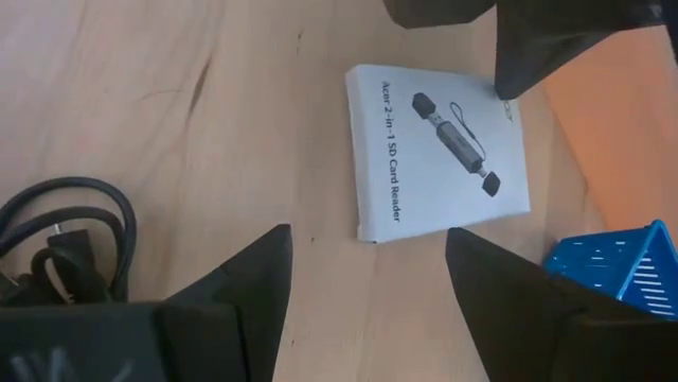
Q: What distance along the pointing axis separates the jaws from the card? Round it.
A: around 3 inches
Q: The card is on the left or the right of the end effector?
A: right
